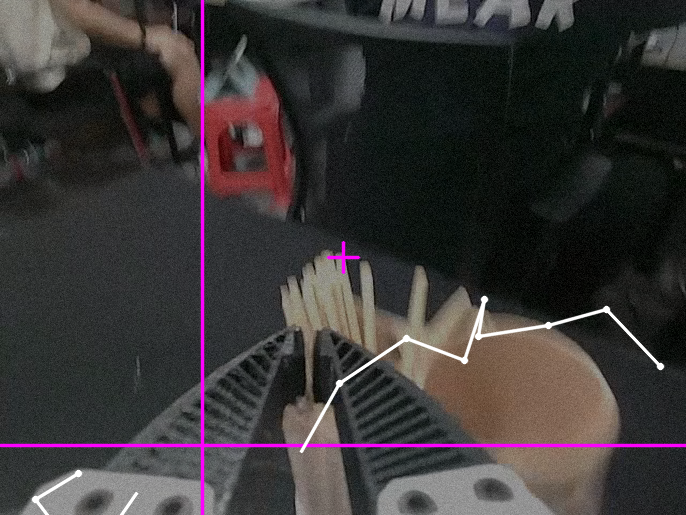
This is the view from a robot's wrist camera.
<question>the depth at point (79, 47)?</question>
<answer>1.55 m.</answer>
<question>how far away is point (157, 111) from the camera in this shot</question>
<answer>1.81 m.</answer>
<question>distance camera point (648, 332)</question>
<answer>1.18 m.</answer>
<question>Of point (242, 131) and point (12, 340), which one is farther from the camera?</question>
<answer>Point (242, 131).</answer>
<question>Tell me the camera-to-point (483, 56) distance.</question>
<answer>0.57 m.</answer>
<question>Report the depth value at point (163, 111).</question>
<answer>1.81 m.</answer>
